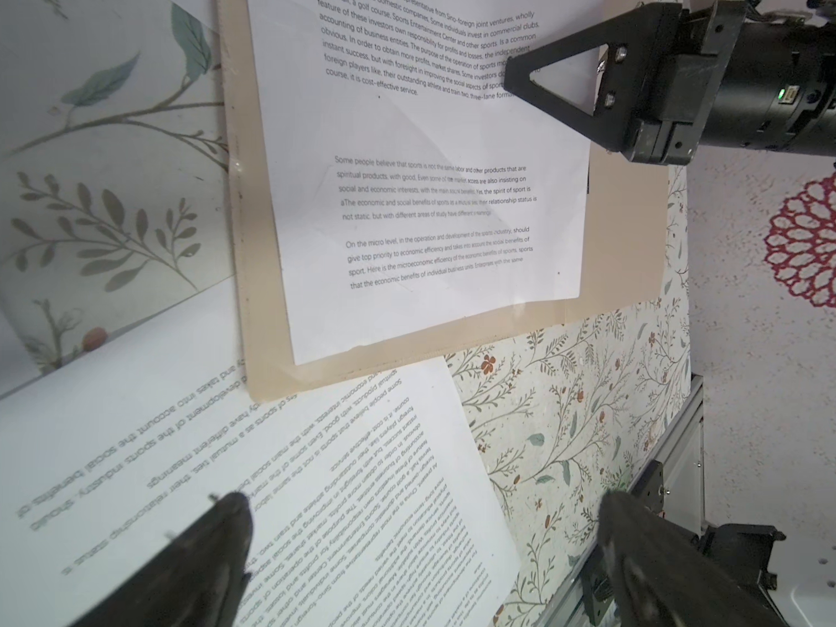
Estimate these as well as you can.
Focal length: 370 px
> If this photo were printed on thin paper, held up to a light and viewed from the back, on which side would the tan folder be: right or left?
left
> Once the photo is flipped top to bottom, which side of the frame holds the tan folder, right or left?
right
